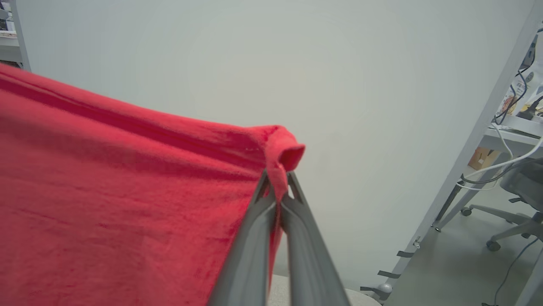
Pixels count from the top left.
**Question:** Work out how far point column 244, row 11 is from the camera's viewpoint. Use centimetres.
**Answer:** 39.9 cm

**Question:** distance camera point column 435, row 233
Use centimetres.
**Answer:** 140.8 cm

**Question:** the depth at point column 349, row 145 in centimetres?
**Answer:** 45.1 cm

**Question:** Please report the distance between the lens and point column 414, row 52. Use centimetres.
**Answer:** 36.1 cm

**Question:** what's the real distance point column 349, row 145 to point column 337, row 248
Use centimetres.
**Answer:** 30.1 cm

